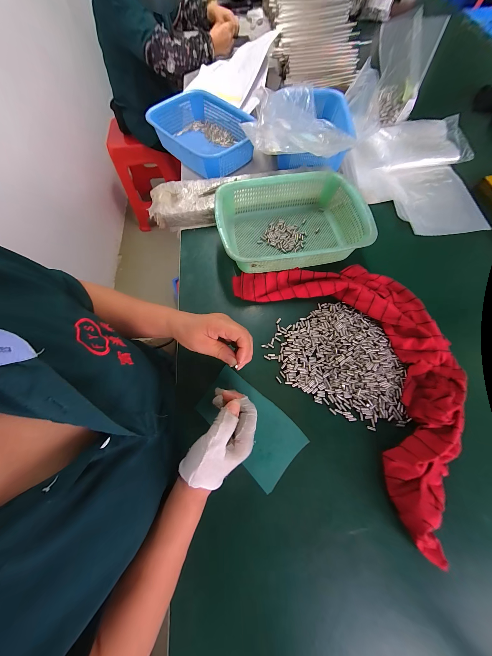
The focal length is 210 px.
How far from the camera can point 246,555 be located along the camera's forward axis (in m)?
0.281

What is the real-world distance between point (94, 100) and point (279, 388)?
1756 mm

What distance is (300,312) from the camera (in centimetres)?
42.0

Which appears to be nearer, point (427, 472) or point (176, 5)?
point (427, 472)

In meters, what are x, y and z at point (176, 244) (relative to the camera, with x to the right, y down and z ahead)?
(-0.523, -0.626, 1.554)

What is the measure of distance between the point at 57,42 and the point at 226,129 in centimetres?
120.5

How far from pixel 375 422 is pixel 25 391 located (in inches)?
16.92

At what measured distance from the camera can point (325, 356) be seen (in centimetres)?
38.4

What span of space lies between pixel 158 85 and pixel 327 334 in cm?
114.7

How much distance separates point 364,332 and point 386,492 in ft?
0.807

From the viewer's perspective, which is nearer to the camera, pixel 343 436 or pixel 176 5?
pixel 343 436

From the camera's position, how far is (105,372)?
0.207 metres

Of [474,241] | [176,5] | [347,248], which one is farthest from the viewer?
[176,5]

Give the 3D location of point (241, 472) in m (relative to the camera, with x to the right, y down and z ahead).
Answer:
(-0.007, 0.222, 0.320)

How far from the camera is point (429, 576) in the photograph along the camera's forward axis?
270mm

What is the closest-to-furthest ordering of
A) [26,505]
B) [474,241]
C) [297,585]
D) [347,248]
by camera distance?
1. [26,505]
2. [297,585]
3. [347,248]
4. [474,241]

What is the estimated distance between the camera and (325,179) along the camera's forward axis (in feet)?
1.512

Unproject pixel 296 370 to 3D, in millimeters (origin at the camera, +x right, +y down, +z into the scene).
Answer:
(91, 77, 374)

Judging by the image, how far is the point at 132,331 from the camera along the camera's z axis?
348 mm

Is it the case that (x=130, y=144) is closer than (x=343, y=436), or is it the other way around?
(x=343, y=436)

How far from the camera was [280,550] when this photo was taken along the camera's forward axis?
11.26 inches

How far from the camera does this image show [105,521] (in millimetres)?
178

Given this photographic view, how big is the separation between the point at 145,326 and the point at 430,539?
0.482 metres
